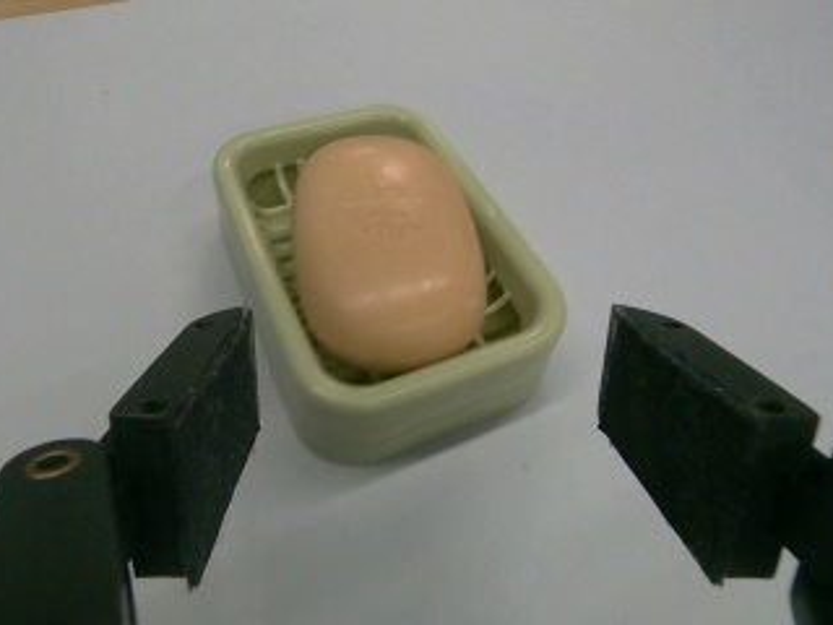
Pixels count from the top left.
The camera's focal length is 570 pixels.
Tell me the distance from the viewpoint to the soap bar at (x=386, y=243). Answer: 160 mm
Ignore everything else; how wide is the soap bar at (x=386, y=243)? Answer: 54 mm
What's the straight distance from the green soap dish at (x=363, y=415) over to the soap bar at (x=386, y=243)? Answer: 49 mm
